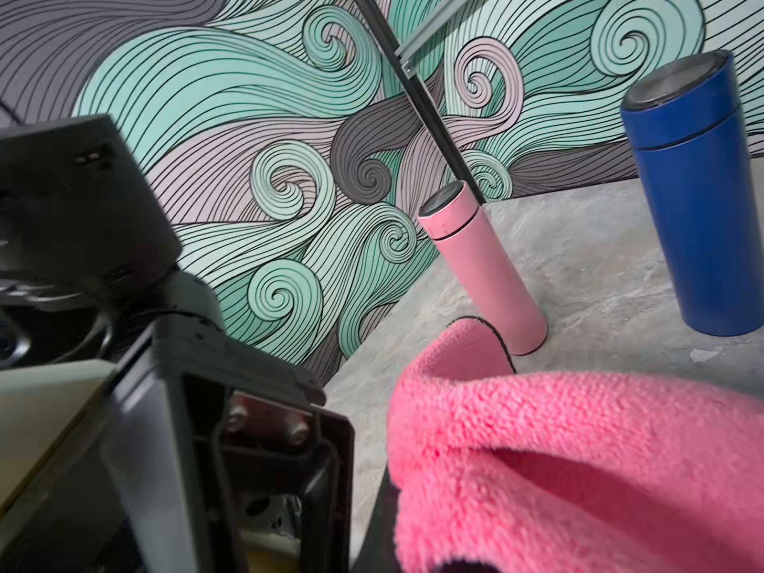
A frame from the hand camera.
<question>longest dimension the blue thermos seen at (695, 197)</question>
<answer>230 millimeters.</answer>
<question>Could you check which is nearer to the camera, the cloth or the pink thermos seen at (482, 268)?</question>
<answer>The cloth.</answer>
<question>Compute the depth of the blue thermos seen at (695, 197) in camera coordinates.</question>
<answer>238 millimeters.</answer>
